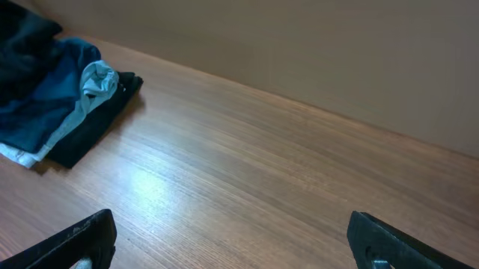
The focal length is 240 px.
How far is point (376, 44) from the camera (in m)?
0.338
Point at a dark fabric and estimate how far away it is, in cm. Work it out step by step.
Position in the image: (73, 146)
Opposite edges: (58, 163), (135, 76)
Size in pixels = sqrt((135 - 58)^2 + (163 - 76)^2) = 116 px
Actual size ≈ 25.8 cm
Distance from the camera = focal length * actual size / size in pixels = 240 * 25.8 / 116 = 53.4 cm
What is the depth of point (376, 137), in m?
0.466
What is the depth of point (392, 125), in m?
0.453
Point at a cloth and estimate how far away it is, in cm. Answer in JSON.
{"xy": [32, 116], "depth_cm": 46.4}
